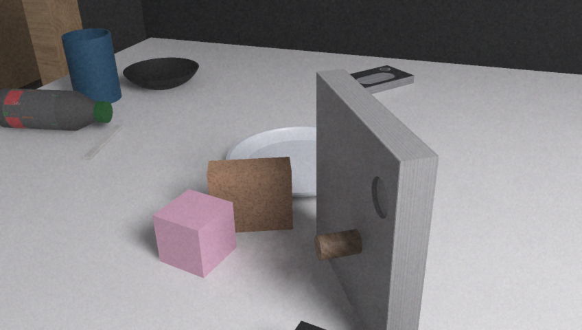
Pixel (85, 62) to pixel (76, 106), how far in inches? 4
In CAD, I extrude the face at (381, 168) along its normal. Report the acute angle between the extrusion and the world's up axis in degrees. 90
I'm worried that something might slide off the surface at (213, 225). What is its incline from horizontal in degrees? 90
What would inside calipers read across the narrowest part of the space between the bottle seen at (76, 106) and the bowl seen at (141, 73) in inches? 4
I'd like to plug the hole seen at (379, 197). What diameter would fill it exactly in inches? 1
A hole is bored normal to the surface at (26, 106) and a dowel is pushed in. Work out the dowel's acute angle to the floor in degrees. 29
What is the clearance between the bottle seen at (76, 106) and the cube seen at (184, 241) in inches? 11
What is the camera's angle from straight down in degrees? 62
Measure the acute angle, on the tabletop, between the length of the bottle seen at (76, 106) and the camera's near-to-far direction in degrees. 81
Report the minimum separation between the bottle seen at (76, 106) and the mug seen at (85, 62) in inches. 2
